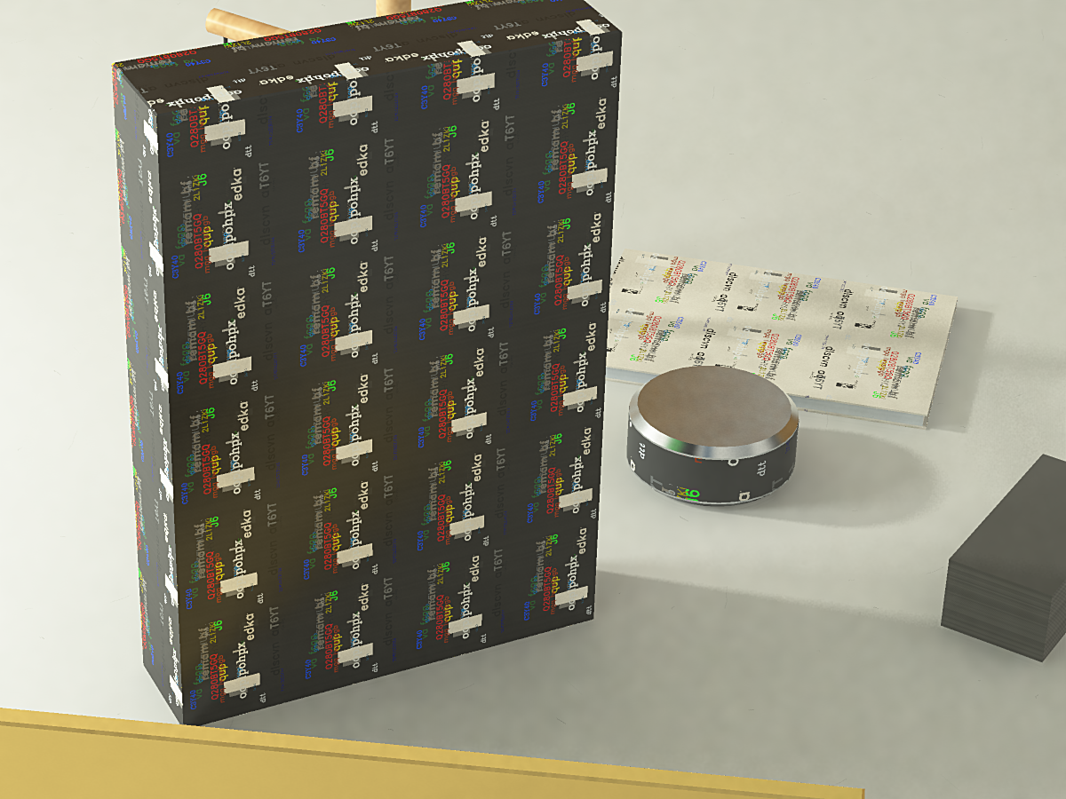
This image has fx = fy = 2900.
> How far does the can at (711, 435) lie from the point of view of this shot? (Unit: m)
roughly 1.42 meters
> What depth does the camera see the box at (365, 343) at? (Unit: m)
roughly 1.21 meters
> From the camera, how far is the surface at (886, 298)? (Unit: m)
roughly 1.60 meters
> distance camera the block at (1014, 568)
(Unit: m)
roughly 1.33 meters
